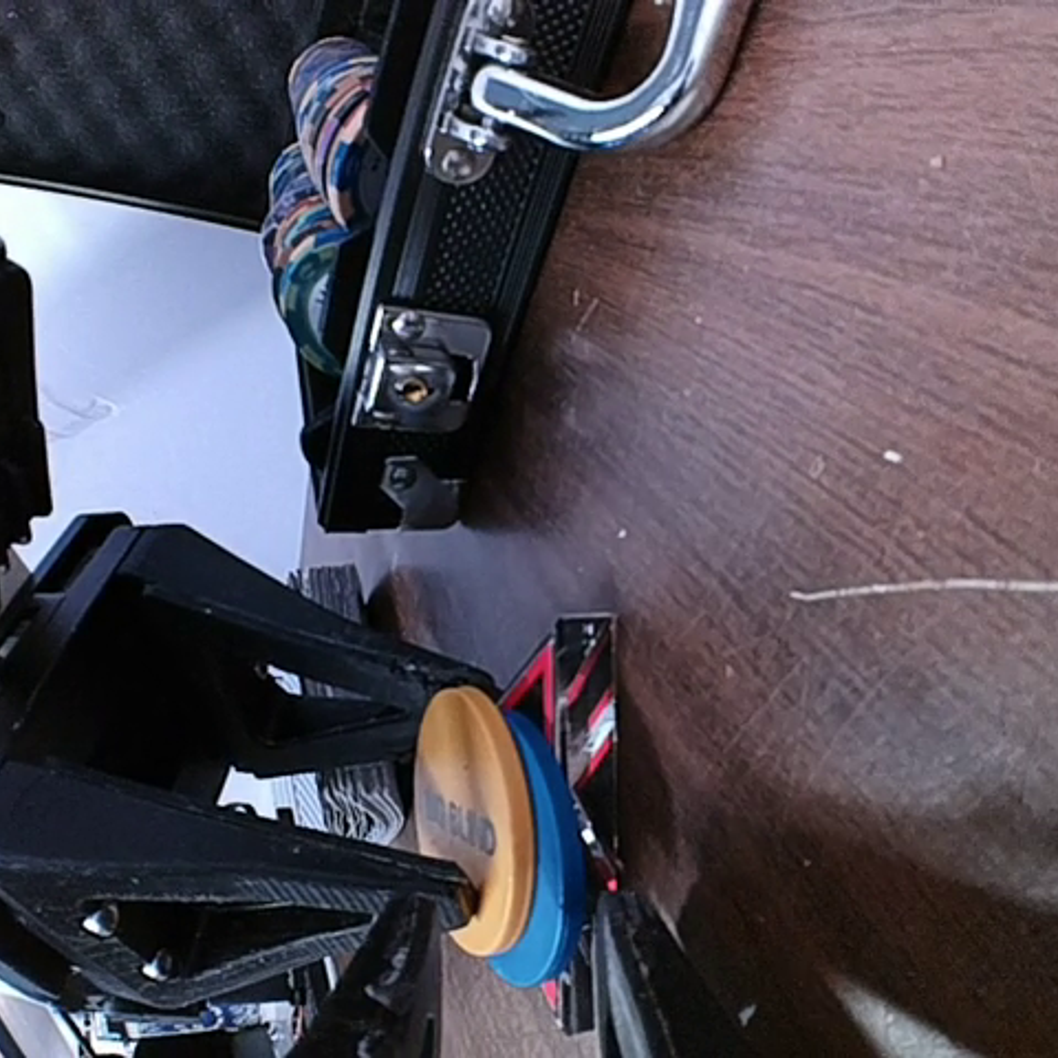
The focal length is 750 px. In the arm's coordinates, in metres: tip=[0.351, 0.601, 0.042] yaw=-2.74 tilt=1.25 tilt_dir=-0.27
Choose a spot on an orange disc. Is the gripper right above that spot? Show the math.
Orange disc: pixel (477, 825)
Going straight down, the gripper lands at: (553, 920)
Gap right in the image ≈ -0.017 m
Gap up in the image ≈ 0.011 m
Image right, in the arm's axes = (cos(yaw), sin(yaw)) = (cos(-2.74), sin(-2.74)) = (-0.920, -0.391)
Image up, in the arm's axes = (-sin(yaw), cos(yaw)) = (0.391, -0.920)
Move = gap right * image right + gap up * image up = -0.017 * (-0.920, -0.391) + 0.011 * (0.391, -0.920) = (0.020, -0.003) m
Goal = tip + move = (0.351, 0.601) + (0.020, -0.003) = (0.371, 0.598) m
Distance to move = sqrt(0.020^2 + (-0.003)^2) = 0.02022 m
Lined up (within 0.02 m)? 0.02022 >= 0.02, so no
